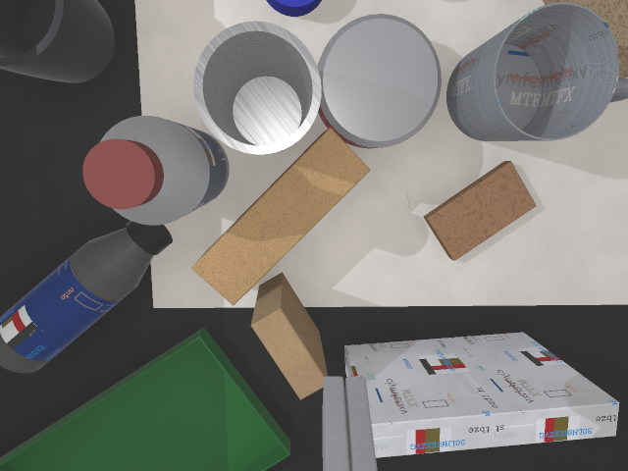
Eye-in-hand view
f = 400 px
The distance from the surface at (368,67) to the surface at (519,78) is 0.121 m.
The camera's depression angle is 79°.
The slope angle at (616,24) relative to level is 90°.
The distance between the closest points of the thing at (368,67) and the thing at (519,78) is 0.015 m.
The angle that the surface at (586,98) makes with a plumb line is 2°.
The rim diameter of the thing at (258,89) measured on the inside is 0.054 m.
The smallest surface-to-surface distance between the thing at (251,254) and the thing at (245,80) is 0.008 m.
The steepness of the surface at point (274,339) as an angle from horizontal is 0°.
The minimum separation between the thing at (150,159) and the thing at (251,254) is 0.023 m.
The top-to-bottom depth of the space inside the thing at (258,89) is 0.097 m.
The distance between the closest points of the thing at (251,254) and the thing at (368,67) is 0.003 m.
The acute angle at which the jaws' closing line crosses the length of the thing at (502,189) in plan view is 36°.
